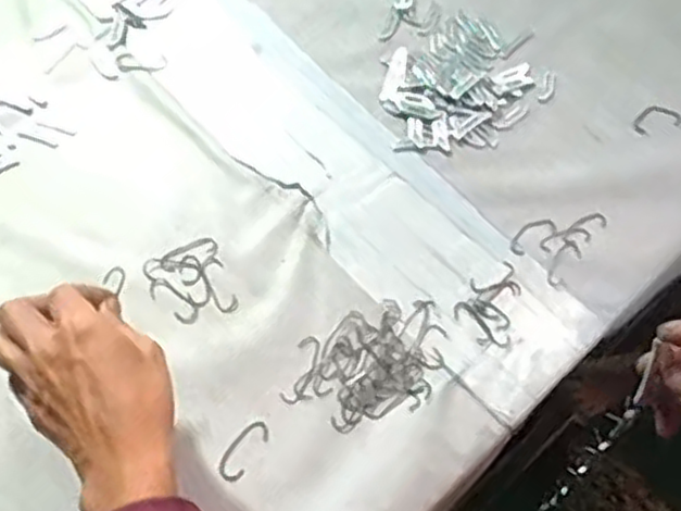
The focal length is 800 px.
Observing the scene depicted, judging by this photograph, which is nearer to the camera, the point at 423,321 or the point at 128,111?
the point at 423,321

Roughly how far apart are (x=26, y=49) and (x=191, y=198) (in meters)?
0.22

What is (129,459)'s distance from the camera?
0.40 metres

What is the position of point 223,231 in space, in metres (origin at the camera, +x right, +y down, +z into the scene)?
(-0.086, -0.018, 0.598)

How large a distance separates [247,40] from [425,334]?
29.7cm

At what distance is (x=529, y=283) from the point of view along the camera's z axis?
55.6cm

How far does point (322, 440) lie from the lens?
523 mm

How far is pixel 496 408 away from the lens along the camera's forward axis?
52.2cm

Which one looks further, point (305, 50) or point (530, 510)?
point (530, 510)

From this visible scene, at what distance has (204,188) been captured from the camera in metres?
0.61

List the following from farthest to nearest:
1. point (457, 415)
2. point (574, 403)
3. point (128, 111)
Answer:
point (574, 403)
point (128, 111)
point (457, 415)

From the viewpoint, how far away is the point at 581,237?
0.57 meters

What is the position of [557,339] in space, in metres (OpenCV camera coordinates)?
(0.146, 0.057, 0.535)

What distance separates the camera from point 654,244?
1.857 ft

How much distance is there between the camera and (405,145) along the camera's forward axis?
614mm

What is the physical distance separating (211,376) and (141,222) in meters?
0.14

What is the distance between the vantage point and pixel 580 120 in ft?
2.00

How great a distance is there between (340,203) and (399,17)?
0.18 meters

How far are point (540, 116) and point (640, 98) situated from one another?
0.268ft

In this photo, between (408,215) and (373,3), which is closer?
(408,215)

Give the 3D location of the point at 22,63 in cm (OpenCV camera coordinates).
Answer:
(-26.6, -16.0, 68.5)

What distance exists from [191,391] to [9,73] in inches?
12.99

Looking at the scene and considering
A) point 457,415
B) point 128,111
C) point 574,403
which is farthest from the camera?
point 574,403
